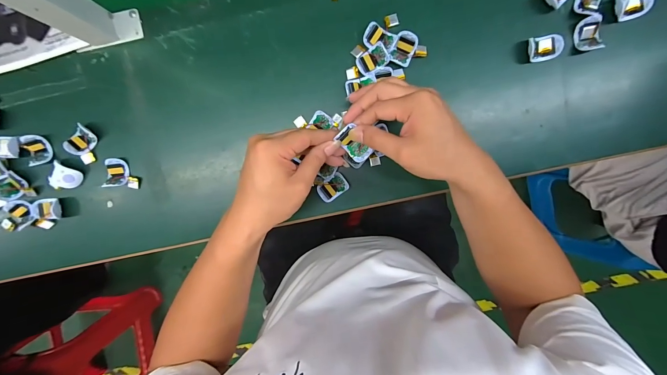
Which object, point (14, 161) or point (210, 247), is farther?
point (14, 161)

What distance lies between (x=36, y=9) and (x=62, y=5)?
0.079 feet

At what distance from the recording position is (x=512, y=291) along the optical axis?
35.4 cm

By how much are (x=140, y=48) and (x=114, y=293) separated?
4.010ft

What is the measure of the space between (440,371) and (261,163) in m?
0.227

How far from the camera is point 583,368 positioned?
0.246m

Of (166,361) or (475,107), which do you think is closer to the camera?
(166,361)

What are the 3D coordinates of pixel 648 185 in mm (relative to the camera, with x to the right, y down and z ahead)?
(642, -4, 602)

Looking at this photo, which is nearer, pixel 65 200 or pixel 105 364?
pixel 65 200

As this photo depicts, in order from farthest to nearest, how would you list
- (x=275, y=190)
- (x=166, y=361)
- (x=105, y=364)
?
1. (x=105, y=364)
2. (x=166, y=361)
3. (x=275, y=190)

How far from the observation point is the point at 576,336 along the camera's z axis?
0.923 ft

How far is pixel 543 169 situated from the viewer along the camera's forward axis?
1.395 ft

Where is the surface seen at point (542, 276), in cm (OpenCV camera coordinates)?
(23.3, 9.9, 32.9)

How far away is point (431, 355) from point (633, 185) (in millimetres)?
692

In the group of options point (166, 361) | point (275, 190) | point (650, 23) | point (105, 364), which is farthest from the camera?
point (105, 364)

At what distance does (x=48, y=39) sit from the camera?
16.31 inches

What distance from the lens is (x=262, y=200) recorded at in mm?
296

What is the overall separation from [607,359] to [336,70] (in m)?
0.417

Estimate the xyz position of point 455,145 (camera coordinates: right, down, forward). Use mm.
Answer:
(116, -40, 281)

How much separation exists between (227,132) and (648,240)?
2.831ft

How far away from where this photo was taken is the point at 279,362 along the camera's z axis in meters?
0.248

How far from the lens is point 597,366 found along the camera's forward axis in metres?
0.247

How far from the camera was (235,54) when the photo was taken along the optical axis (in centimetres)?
41.3
